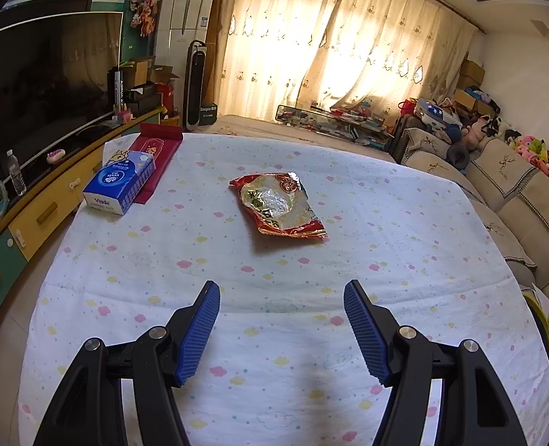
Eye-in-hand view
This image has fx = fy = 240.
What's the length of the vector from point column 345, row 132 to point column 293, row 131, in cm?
56.1 centimetres
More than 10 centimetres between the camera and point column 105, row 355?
nope
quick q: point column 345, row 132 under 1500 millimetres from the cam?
nope
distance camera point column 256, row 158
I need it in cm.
29.7 centimetres
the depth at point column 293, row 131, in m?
2.169 metres
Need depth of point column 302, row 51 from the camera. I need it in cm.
208.6 centimetres
